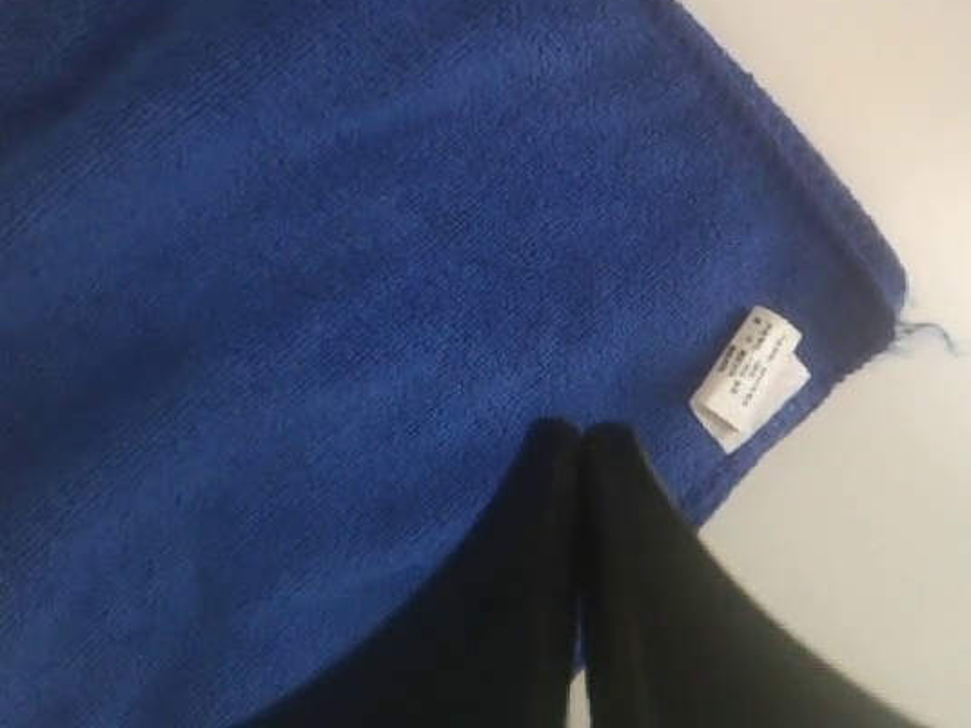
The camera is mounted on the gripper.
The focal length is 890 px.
Need to know how long the white label is before moving on.
1: 0.4 centimetres
2: 0.8 centimetres
3: 1.6 centimetres
4: 3.0 centimetres
-> 4
Measure the width of the white label from the image.
-> 1.9 centimetres
How far does the camera sit from the white label?
1: 43.1 centimetres
2: 19.8 centimetres
3: 4.2 centimetres
4: 9.1 centimetres
-> 2
